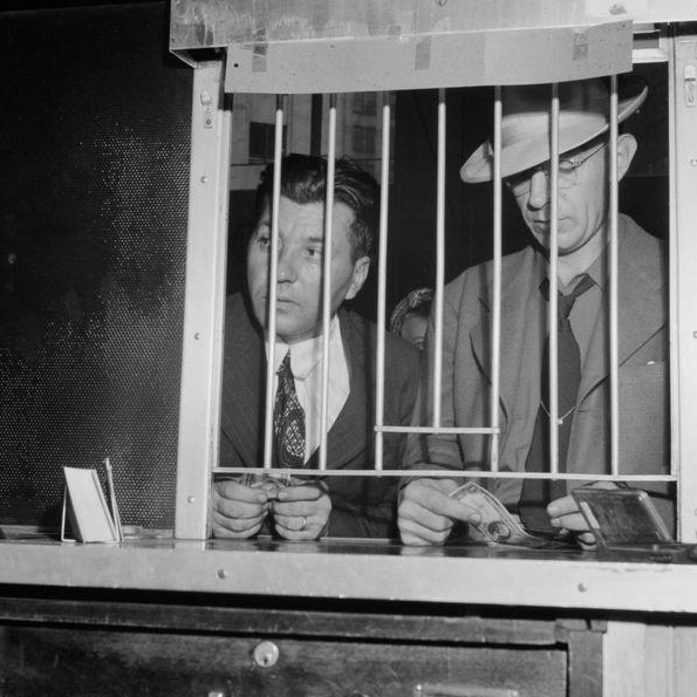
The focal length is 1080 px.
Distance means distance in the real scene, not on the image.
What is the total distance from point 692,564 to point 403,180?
31.8 inches

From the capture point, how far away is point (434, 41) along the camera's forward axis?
1.60m

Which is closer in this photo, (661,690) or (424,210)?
(661,690)

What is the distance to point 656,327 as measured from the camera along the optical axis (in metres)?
1.60

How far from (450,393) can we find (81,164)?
2.34 ft

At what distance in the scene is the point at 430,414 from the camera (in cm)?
173

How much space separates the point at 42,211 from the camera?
179cm

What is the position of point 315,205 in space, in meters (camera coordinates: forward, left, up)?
(1.78, 0.05, 0.24)

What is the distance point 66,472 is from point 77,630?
224 mm

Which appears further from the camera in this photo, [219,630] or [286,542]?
[286,542]

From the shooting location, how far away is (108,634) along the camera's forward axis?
128cm

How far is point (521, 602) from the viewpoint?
1159mm

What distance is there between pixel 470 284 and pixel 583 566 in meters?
0.66

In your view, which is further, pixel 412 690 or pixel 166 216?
pixel 166 216

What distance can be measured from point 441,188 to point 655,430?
1.55 feet

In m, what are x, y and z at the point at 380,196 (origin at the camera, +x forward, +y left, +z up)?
(1.75, -0.05, 0.25)

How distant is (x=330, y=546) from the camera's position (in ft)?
4.75

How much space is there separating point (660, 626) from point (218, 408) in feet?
2.45

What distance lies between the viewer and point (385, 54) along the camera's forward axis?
5.29 ft

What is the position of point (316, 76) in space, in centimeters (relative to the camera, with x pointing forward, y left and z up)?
(163, 5, 41)

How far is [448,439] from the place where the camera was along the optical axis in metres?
1.74
